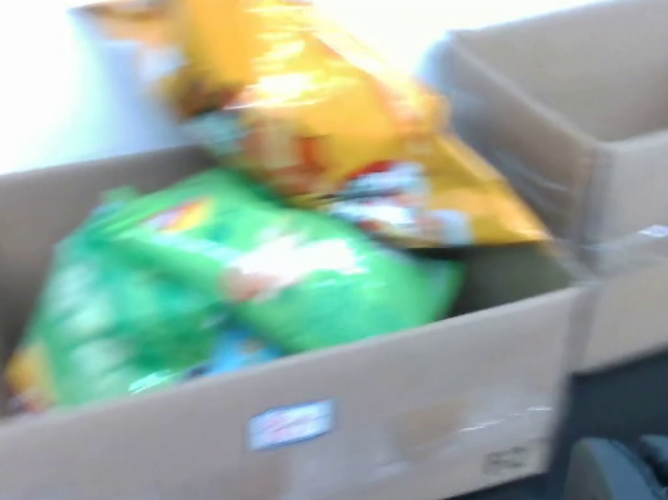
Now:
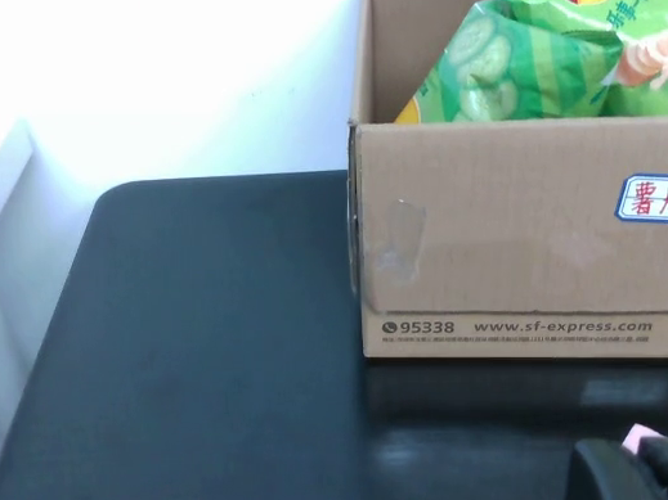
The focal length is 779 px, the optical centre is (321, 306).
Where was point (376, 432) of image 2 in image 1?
out of view
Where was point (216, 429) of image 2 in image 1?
out of view
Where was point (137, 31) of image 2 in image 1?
out of view
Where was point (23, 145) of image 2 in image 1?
out of view
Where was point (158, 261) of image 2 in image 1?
out of view
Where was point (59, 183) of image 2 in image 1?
out of view
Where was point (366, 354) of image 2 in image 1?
out of view
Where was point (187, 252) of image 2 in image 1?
out of view
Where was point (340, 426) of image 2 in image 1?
out of view
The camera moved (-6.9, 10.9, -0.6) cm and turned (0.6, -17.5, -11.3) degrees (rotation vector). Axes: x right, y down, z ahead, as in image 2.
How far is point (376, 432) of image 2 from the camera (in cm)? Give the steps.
Same point in image 1: out of view, so can't triangulate
Depth by eye ~ 33.3 cm
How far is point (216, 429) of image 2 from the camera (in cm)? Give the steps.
Same point in image 1: out of view, so can't triangulate
Depth by eye ~ 33.7 cm
